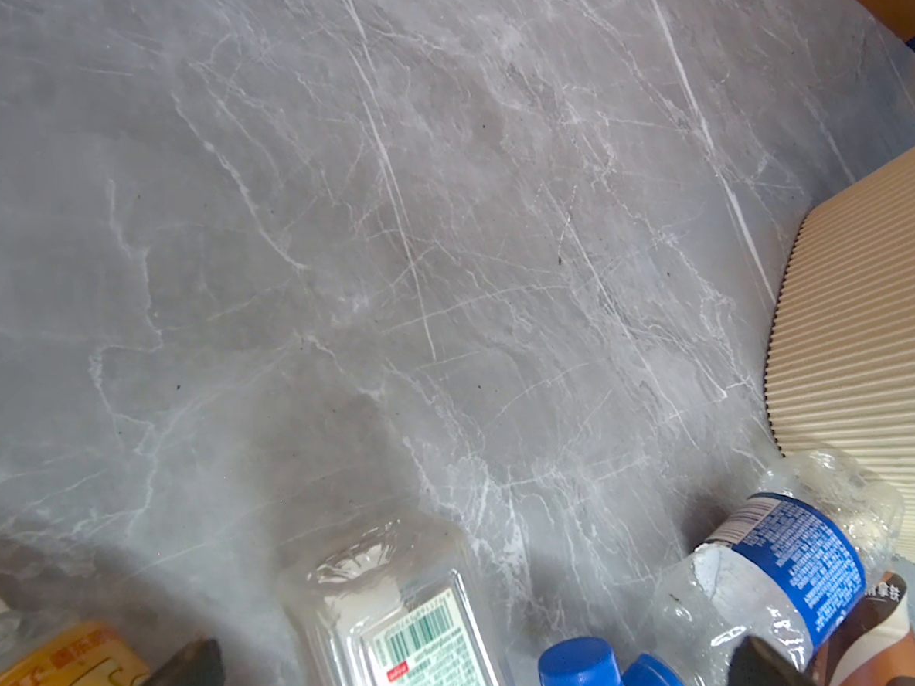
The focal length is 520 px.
Pick left or right: where is the gripper relative to the blue-labelled bottle seen at (791, 553) in the picture?
[A] right [B] left
=> B
Does moving the gripper forward 20 cm result in the fingertips passing the blue-labelled bottle seen at (791, 553)?
[A] No [B] Yes
=> B
